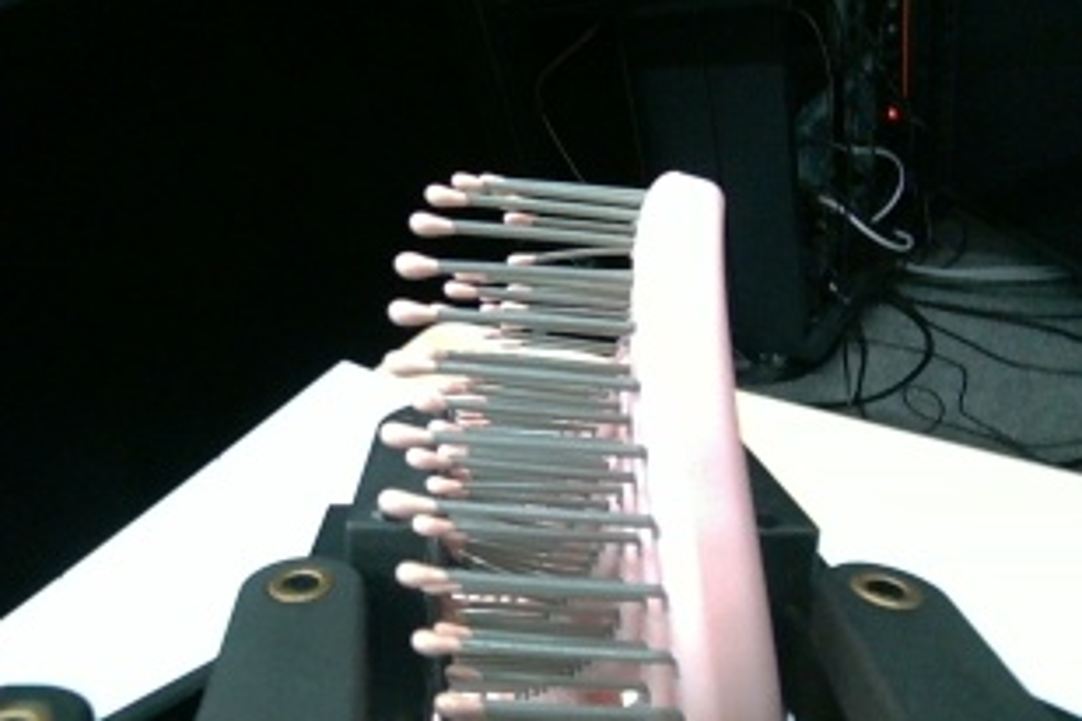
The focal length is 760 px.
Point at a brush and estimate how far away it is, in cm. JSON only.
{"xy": [551, 495], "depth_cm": 7.8}
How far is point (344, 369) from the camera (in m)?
0.577
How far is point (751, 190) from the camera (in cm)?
123.3
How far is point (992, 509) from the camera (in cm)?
34.0
